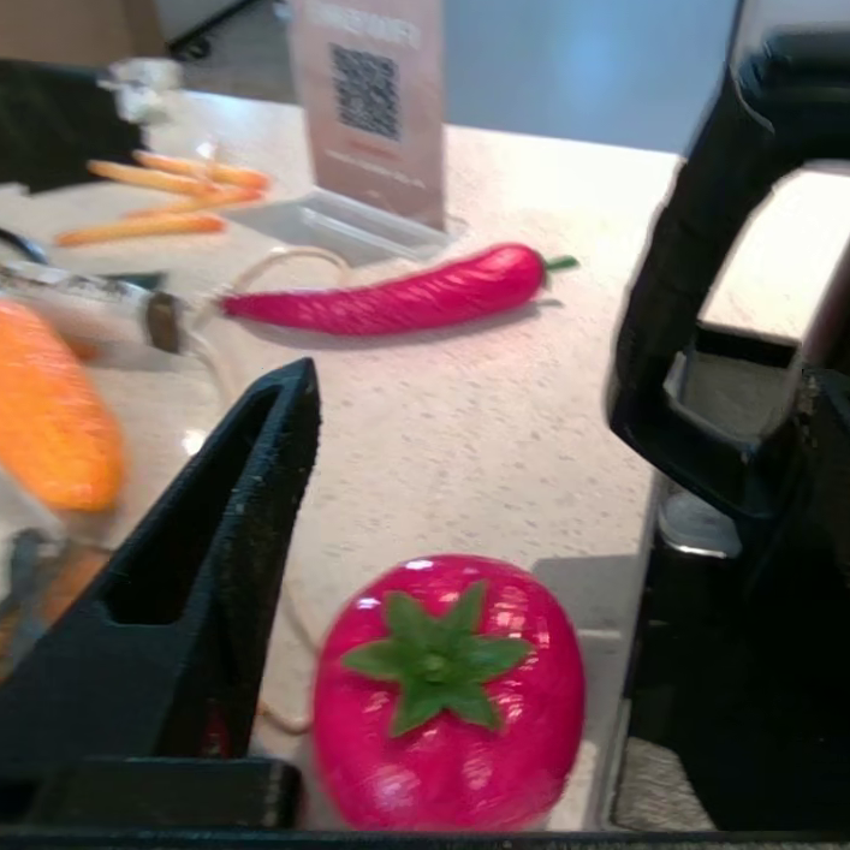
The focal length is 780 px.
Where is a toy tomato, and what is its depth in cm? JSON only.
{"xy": [446, 694], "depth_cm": 19.0}
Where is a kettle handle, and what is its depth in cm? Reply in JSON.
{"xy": [687, 286], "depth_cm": 20.8}
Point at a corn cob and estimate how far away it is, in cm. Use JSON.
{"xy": [27, 398], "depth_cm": 30.9}
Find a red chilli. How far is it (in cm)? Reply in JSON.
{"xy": [398, 299], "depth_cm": 38.2}
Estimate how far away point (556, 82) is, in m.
1.71
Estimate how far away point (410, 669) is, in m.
0.19
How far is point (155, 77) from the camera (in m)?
0.61
